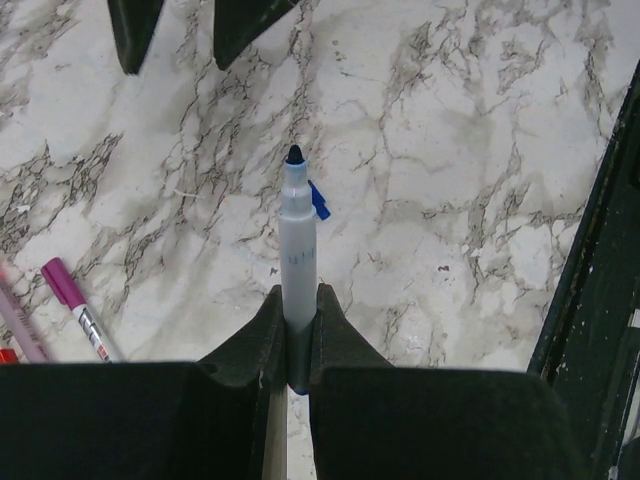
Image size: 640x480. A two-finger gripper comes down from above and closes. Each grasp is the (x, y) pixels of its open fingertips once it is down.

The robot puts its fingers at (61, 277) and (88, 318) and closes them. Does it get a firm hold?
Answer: No

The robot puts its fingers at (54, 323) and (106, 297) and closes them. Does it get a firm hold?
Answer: Yes

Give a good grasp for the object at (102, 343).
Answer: [[59, 325], [103, 295]]

